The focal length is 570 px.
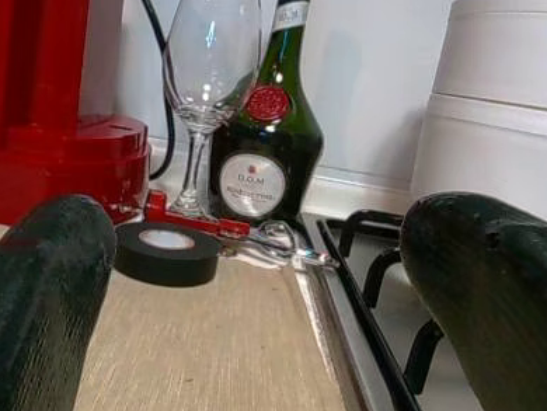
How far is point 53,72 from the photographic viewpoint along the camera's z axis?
0.398m

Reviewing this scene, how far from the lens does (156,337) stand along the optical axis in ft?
0.910

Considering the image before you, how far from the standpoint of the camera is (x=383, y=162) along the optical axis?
61.0 cm

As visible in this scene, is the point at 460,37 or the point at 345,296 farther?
the point at 460,37

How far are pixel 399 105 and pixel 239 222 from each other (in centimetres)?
22.4

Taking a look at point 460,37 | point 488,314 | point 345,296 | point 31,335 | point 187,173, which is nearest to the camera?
point 31,335

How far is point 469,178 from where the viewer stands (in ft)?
1.315

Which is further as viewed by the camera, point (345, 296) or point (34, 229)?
point (345, 296)

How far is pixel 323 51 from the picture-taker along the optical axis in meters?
0.584

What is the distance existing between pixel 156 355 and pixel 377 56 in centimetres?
42.5

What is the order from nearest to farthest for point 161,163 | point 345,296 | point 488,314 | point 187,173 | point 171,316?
point 488,314
point 171,316
point 345,296
point 187,173
point 161,163

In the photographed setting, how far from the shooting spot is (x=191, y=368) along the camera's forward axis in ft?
0.842

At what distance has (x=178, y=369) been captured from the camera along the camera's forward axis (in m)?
0.253

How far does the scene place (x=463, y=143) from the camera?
0.405 m

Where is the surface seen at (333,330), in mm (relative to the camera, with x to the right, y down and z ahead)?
(32, 69, 324)

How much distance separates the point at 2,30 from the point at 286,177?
0.819ft

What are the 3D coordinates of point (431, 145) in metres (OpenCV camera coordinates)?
(0.117, -0.046, 0.441)

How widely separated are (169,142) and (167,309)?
245mm

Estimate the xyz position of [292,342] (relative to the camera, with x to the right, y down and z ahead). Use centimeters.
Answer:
(0.9, 7.2, 30.6)

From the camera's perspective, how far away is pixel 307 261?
0.416 m

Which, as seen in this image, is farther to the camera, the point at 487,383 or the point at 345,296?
the point at 345,296

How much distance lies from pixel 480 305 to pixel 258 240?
1.181ft

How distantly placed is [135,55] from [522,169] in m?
0.377
